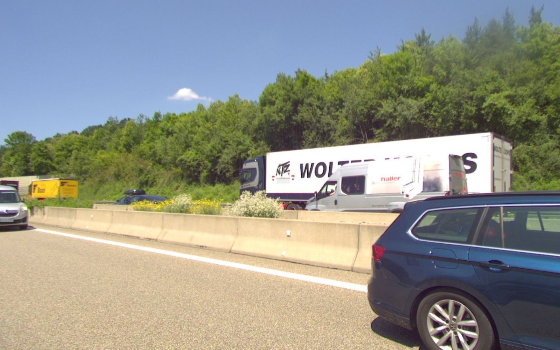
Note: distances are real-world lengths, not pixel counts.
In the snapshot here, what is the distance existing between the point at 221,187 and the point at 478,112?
110 feet

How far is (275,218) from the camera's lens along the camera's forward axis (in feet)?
34.3

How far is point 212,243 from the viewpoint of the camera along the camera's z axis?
10.1 meters

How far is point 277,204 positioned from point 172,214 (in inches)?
128

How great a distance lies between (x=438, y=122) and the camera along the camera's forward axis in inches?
1350

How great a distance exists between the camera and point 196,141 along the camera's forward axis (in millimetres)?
60483

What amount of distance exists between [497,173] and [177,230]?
33.0 ft

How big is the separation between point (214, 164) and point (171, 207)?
43820 mm

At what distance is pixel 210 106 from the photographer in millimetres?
75216

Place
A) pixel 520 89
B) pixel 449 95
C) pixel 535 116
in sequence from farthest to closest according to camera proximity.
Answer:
1. pixel 449 95
2. pixel 520 89
3. pixel 535 116

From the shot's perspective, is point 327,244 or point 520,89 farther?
point 520,89

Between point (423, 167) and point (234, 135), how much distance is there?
4099 cm

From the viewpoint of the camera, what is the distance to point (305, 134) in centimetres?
4684

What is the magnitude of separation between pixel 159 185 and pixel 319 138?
105 feet

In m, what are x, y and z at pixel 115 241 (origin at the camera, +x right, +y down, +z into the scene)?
(-5.09, 1.99, 12.85)

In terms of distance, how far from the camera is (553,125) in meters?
29.2

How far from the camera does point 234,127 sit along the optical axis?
197ft

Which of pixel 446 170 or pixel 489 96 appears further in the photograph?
pixel 489 96

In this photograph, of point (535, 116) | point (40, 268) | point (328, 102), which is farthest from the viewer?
point (328, 102)

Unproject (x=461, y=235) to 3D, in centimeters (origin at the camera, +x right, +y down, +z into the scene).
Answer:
(188, 61, 405)

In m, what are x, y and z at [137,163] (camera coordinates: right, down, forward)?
(-27.21, -2.17, 79.74)

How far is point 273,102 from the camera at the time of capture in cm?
5262

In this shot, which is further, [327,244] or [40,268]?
[40,268]
